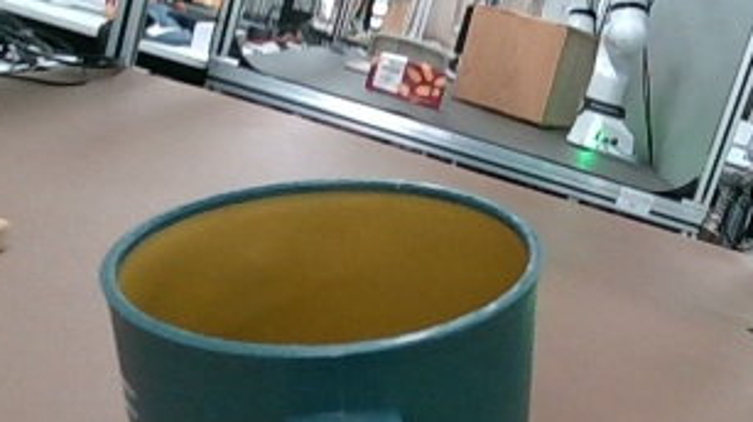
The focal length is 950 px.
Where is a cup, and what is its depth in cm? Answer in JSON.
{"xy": [275, 307], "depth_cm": 20.5}
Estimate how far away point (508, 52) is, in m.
3.03
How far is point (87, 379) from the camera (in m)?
0.46
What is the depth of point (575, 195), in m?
1.97
